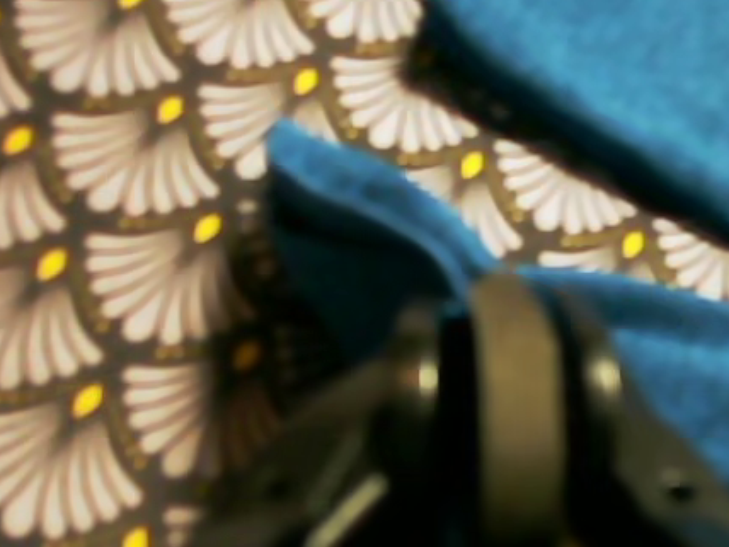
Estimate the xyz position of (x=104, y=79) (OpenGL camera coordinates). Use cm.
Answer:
(-5.1, 3.8, -20.0)

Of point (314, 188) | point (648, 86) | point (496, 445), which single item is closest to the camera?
point (496, 445)

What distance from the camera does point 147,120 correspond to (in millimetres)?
198

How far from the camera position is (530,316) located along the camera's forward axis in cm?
10.4

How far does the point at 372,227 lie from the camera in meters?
0.147

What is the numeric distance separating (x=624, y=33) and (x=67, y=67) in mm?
120

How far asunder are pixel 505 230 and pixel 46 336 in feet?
0.304

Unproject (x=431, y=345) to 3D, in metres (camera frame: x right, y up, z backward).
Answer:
(0.008, -0.008, -0.106)

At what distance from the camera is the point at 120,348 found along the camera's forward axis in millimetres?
179

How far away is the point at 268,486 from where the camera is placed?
3.39 inches

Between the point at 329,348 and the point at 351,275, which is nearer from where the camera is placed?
the point at 351,275

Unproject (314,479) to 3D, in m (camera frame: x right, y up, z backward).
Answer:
(-0.005, -0.019, -0.086)

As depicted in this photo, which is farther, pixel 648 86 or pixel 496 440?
pixel 648 86

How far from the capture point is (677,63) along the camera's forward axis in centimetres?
21.6

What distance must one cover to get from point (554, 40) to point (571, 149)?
0.024 meters

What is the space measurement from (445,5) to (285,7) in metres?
0.035

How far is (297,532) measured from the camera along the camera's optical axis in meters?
0.079

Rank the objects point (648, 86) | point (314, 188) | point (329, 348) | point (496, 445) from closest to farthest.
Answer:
point (496, 445) < point (314, 188) < point (329, 348) < point (648, 86)

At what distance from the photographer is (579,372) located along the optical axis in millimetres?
99

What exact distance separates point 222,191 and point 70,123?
0.103 ft

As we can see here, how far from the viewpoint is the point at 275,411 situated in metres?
0.177

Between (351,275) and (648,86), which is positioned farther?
(648,86)

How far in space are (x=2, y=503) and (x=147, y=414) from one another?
28 millimetres
